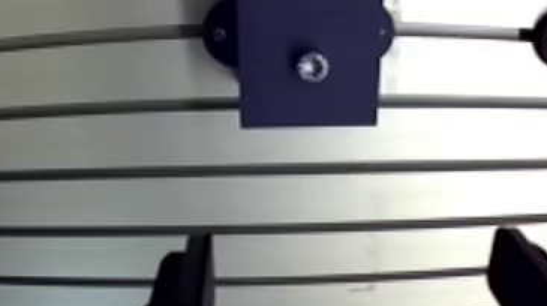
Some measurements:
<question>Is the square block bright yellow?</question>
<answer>No, the square block is dark blue.</answer>
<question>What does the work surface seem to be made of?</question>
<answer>It seems to be made of metal, possibly aluminium.</answer>
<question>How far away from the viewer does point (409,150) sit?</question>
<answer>About 399 mm from the camera.</answer>
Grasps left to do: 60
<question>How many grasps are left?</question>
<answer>There are 60 grasps left.</answer>
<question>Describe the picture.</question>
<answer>A dark square block with a shiny bolt in its face sits on a pale, slotted metal-looking surface, with dark gripper fingers at the bottom edge and a dark rounded object at the upper right.</answer>
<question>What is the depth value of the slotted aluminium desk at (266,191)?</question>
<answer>The depth is 410 mm.</answer>
